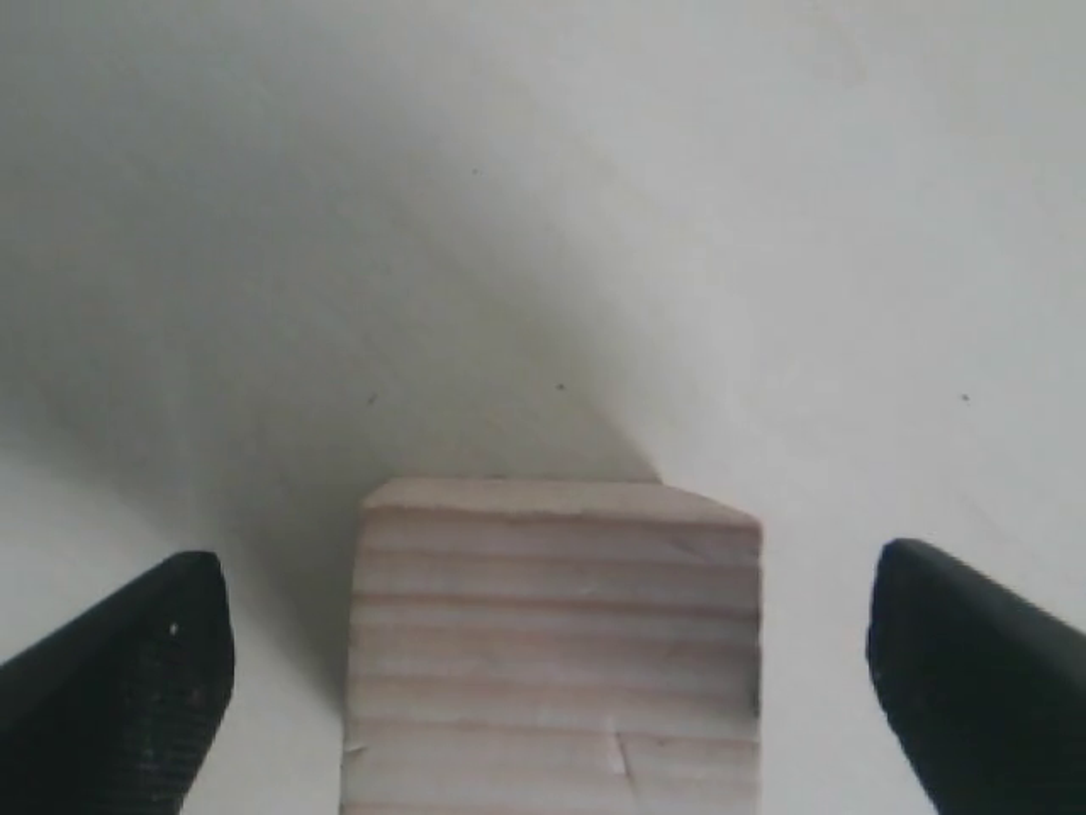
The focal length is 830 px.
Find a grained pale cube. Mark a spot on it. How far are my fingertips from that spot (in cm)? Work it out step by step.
Where the fingertips would meet: at (551, 610), depth ≈ 12.0 cm
Grained pale cube: at (555, 661), depth ≈ 10.0 cm
Forward = object depth − fingertip depth = 10.0 − 12.0 = -2.0 cm
Right of the fingertips ≈ 0.0 cm
Down from the fingertips ≈ 0.1 cm
Straight-line distance = √(forward² + right² + down²) = √((-2.0)² + 0.0² + 0.1²) = 2.0 cm
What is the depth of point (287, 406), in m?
0.15
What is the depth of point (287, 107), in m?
0.15
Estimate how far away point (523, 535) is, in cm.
10.1
